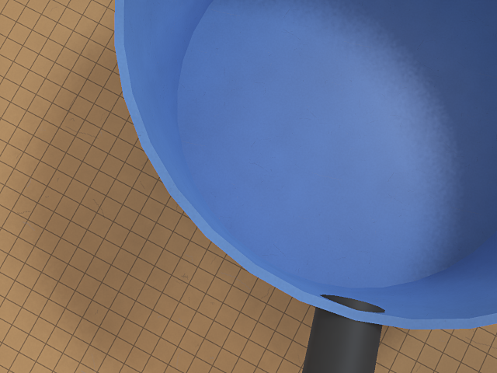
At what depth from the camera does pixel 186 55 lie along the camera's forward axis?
0.297 metres

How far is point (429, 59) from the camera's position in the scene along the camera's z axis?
0.972 ft

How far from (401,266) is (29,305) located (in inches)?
7.35

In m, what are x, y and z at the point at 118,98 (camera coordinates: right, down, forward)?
(-0.068, -0.046, 0.299)

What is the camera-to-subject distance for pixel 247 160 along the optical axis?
291 millimetres

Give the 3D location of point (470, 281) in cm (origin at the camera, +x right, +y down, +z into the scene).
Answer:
(9.1, 3.9, 23.5)

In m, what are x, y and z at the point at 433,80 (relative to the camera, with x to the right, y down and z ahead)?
(0.096, -0.055, 0.295)

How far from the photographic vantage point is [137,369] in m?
0.283

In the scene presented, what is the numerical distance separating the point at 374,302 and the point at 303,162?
96mm

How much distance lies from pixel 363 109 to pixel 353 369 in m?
0.158

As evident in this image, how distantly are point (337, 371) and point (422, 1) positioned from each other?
0.211 m

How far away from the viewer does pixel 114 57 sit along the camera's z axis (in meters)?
0.301

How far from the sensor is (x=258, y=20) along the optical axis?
0.299m

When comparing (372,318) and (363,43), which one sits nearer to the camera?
(372,318)

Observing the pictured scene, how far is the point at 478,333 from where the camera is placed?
284 mm

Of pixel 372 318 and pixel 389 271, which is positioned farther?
pixel 389 271

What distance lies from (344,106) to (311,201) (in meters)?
0.052

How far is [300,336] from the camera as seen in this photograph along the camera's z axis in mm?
284

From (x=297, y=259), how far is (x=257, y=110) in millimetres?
78

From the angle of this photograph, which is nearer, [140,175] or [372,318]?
[372,318]

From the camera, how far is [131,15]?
19.5 cm
